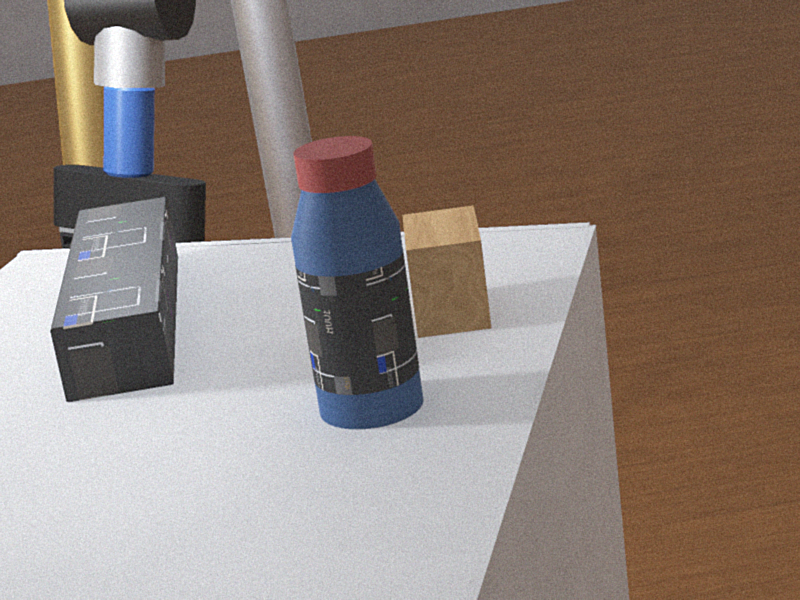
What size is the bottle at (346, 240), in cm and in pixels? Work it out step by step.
Physical size ≈ 11.3 cm
Endpoints: (332, 138), (373, 427)
Apparent size = √((373 - 332)² + (427 - 138)²) = 292 px
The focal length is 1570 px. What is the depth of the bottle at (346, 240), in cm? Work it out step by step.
Depth = focal length · physical size / apparent size = 1570 · 11.3 / 292 = 60.8 cm
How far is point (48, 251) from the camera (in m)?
0.88
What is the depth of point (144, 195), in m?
1.25
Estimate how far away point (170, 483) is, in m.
0.59
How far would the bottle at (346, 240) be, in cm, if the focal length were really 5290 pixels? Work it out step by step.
Depth = focal length · physical size / apparent size = 5290 · 11.3 / 292 = 204.7 cm
